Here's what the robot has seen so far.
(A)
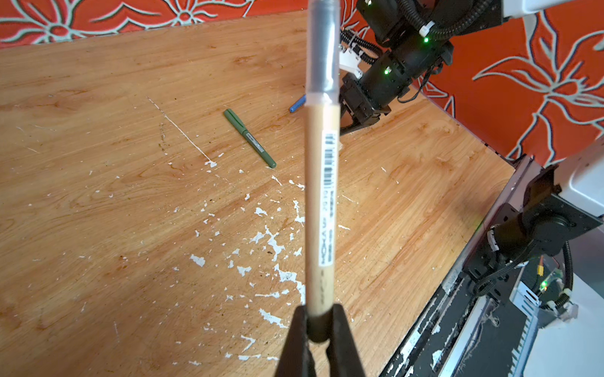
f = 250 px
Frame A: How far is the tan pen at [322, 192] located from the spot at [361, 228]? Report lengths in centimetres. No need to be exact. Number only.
32

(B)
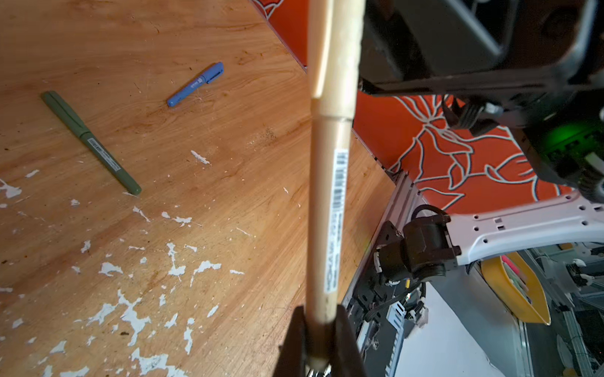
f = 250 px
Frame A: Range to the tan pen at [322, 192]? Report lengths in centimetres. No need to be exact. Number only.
8

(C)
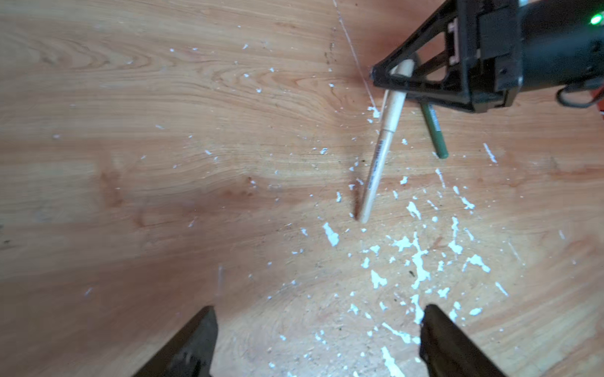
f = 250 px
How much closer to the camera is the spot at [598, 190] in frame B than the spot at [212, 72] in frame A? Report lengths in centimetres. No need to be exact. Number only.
36

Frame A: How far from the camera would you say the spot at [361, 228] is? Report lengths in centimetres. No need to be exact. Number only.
39

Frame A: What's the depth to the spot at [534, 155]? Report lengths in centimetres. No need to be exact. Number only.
57

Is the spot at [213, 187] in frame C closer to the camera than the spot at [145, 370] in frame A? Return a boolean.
true

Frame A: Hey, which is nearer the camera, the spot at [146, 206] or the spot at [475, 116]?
spot at [146, 206]

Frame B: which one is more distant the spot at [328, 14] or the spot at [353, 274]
spot at [353, 274]

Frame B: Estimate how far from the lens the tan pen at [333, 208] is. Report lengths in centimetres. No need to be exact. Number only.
7

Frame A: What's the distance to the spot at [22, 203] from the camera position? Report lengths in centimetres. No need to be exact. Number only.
32

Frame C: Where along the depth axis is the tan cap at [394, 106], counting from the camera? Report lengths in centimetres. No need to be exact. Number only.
21

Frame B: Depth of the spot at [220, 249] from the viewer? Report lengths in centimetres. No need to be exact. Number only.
33

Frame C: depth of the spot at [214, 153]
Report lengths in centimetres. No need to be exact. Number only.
21

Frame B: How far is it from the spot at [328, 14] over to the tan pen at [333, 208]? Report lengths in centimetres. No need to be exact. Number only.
5

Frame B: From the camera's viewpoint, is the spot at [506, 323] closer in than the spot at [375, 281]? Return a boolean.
false

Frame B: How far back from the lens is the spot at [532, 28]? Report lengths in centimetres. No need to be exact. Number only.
7

